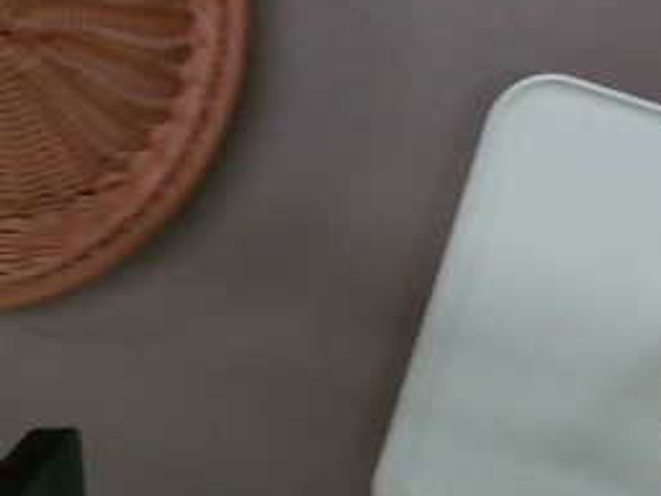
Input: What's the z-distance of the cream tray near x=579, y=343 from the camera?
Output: 0.533 m
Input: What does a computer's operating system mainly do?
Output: Manages its hardware and software
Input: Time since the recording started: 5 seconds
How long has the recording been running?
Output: 5 seconds
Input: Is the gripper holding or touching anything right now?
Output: No, nothing appears to be held or touched by the gripper.
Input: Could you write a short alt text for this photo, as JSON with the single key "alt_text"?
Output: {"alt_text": "A brown woven basket and a pale rounded-corner tray on a grey-brown surface, seen from above"}
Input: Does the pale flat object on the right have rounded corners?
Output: Yes, the corner that can be seen is rounded.
